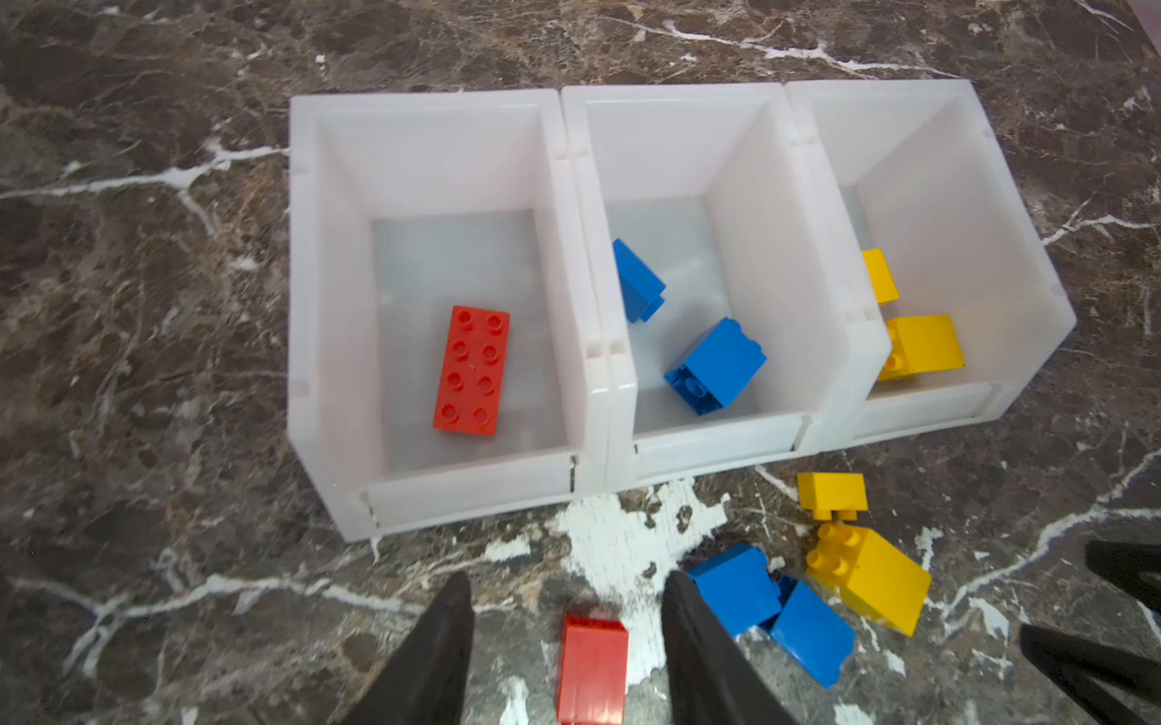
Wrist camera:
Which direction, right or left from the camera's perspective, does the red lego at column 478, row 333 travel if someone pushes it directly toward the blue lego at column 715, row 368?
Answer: Right
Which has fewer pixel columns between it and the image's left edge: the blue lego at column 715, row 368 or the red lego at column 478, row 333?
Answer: The red lego
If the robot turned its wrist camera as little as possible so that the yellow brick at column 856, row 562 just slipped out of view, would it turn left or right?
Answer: Left
